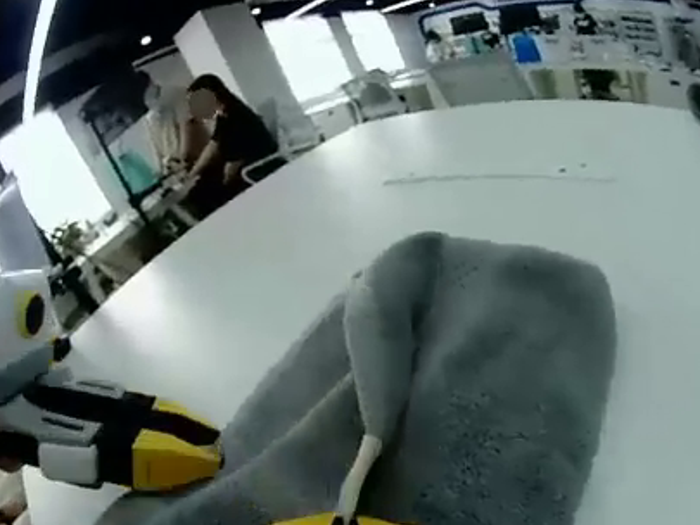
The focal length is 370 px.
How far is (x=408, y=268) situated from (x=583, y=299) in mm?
97

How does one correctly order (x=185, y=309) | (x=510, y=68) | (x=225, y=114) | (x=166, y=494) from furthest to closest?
(x=225, y=114), (x=510, y=68), (x=185, y=309), (x=166, y=494)

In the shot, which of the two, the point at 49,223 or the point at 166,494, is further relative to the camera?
the point at 49,223

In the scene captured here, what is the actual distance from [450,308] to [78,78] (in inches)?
199.98

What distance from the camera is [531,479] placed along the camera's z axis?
0.105 meters

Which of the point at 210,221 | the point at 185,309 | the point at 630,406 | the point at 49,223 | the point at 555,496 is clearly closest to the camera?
the point at 555,496

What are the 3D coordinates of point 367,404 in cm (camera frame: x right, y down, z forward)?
(0.8, 6.0, 14.6)

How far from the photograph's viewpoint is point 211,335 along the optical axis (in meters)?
0.306

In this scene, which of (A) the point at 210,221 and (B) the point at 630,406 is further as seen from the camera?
(A) the point at 210,221

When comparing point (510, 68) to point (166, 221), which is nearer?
point (510, 68)

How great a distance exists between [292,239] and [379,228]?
11.5 cm

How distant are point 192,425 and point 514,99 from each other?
162.9 centimetres

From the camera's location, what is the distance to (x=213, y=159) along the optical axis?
211.3 centimetres

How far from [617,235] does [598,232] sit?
0.055ft

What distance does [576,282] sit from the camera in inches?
6.39

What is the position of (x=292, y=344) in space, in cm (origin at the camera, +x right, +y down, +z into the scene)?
(-3.7, 5.3, 23.1)

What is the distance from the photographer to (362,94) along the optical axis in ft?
9.256

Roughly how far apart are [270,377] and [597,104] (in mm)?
854

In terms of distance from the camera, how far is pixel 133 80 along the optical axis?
155.6 centimetres

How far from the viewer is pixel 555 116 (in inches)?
23.15

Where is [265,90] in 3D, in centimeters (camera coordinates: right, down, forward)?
(-95.6, -209.2, 395.1)

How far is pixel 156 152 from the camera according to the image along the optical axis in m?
2.400

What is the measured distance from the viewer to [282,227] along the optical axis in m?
0.485
